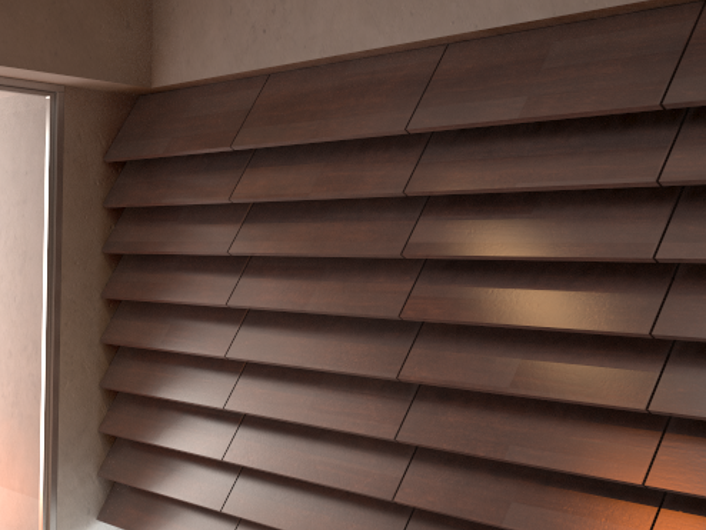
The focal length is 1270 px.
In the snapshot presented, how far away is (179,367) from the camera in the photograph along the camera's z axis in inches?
199

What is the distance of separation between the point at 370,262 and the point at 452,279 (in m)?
0.43

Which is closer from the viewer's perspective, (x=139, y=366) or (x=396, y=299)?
(x=396, y=299)

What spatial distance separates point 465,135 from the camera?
3.82 m

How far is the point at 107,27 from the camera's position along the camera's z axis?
5186 millimetres

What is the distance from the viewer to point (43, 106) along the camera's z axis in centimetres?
533

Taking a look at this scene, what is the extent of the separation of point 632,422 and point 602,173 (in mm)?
653

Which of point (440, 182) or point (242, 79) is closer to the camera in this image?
point (440, 182)

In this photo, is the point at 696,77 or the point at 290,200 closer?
the point at 696,77

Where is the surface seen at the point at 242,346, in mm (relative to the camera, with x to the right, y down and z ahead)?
(-397, 296, 4615)

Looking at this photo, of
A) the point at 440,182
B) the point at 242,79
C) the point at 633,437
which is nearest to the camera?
the point at 633,437

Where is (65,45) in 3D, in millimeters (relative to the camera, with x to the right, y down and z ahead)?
(-1100, -840, 5077)

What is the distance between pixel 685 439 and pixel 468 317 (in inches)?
31.4

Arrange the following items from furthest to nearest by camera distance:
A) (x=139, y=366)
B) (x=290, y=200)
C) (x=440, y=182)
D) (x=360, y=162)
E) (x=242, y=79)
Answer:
(x=139, y=366) → (x=242, y=79) → (x=290, y=200) → (x=360, y=162) → (x=440, y=182)

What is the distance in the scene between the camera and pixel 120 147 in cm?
538

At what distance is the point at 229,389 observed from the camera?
470 centimetres

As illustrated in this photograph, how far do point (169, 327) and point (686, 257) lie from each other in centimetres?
257

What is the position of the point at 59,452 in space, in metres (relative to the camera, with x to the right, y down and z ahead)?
(-1.21, 0.78, 5.34)

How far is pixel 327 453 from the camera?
13.9 feet

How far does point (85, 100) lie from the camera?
17.7 ft

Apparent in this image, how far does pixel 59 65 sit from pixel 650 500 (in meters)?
3.00

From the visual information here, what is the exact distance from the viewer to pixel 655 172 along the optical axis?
313 centimetres

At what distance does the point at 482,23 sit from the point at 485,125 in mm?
332
